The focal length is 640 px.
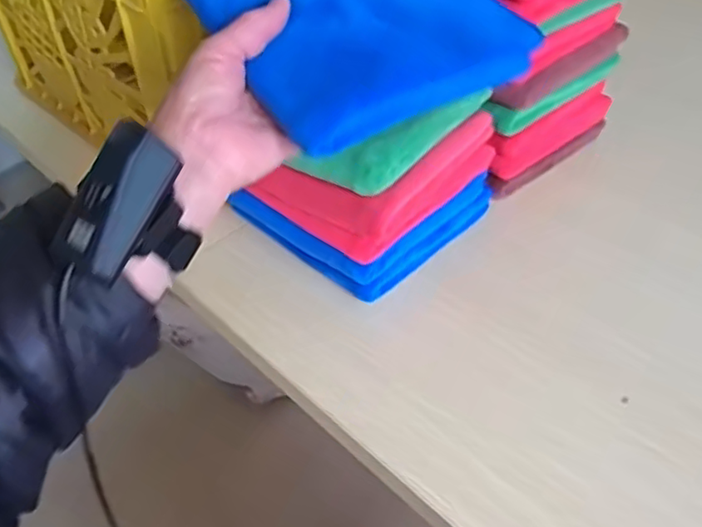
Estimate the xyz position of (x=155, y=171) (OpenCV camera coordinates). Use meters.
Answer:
(-0.089, -0.042, 0.286)

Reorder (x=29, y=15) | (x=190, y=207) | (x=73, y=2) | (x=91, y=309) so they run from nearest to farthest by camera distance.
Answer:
(x=91, y=309)
(x=190, y=207)
(x=73, y=2)
(x=29, y=15)

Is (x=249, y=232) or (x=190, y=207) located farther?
(x=249, y=232)

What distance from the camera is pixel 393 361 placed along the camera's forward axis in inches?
18.78

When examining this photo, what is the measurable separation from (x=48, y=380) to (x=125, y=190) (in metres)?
0.10

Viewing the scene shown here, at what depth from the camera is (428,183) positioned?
1.594 ft

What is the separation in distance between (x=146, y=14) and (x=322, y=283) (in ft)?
0.82

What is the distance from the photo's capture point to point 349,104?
1.154ft

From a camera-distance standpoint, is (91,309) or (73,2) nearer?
(91,309)

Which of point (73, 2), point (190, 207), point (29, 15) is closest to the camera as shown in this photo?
point (190, 207)

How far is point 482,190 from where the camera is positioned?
58.2 cm

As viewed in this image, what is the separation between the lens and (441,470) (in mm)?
428

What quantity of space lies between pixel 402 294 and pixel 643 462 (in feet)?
0.68

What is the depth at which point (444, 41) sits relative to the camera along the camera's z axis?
1.220 ft

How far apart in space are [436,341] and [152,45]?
316mm

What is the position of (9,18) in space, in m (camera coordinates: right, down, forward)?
(-0.383, -0.275, 0.696)

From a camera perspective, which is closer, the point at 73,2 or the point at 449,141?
the point at 449,141

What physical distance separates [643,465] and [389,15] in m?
0.33

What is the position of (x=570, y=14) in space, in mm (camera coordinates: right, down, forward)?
(186, -212, 552)

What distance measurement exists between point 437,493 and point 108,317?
0.24 m

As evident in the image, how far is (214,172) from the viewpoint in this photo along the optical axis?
1.111 feet

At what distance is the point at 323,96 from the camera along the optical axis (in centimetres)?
35.1

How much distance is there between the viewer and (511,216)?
0.61 metres
